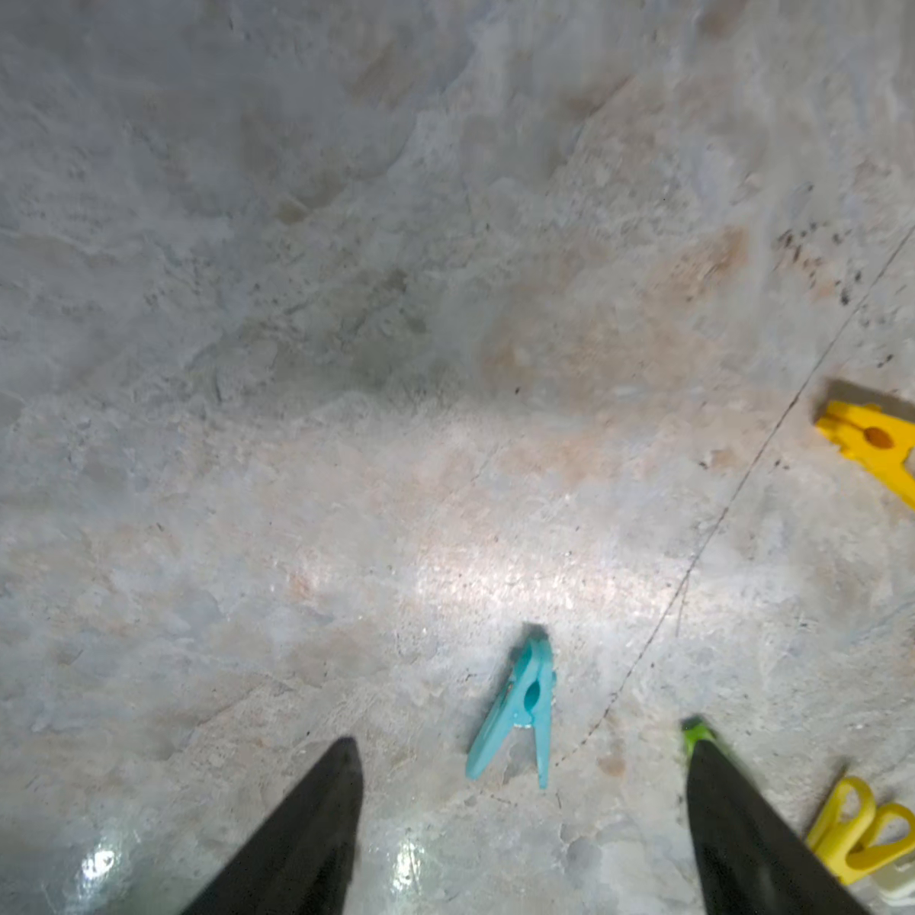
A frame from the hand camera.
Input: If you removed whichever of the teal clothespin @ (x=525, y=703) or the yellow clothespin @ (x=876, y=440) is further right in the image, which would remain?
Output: The teal clothespin
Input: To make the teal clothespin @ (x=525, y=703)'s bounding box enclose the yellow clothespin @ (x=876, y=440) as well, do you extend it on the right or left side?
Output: Right
